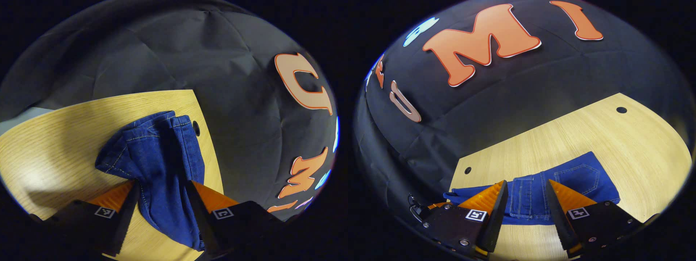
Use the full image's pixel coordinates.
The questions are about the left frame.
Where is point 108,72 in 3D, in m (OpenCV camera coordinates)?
(-0.289, -0.306, 0.409)

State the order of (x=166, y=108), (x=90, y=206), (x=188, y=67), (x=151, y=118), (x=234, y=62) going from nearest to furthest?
(x=90, y=206) < (x=151, y=118) < (x=166, y=108) < (x=234, y=62) < (x=188, y=67)

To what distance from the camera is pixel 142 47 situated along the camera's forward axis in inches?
13.56

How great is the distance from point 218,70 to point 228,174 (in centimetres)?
56.9

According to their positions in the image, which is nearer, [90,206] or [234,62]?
[90,206]

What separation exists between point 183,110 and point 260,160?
1.441 feet

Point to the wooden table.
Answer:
[59, 144]

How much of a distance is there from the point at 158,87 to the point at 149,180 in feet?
1.53

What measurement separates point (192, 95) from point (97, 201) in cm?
45.7

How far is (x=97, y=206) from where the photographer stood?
56mm

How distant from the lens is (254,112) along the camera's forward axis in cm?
36.4

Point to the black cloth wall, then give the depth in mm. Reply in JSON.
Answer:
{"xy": [222, 91], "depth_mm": 402}

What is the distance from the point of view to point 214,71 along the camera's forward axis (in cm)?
37.5

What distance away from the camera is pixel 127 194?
0.09 meters

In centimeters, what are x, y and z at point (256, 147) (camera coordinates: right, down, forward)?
(35.5, 7.8, 40.4)

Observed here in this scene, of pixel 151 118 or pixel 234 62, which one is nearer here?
pixel 151 118

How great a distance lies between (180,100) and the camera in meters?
0.32

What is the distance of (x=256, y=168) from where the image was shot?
0.44m

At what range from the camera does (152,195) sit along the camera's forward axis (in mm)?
131
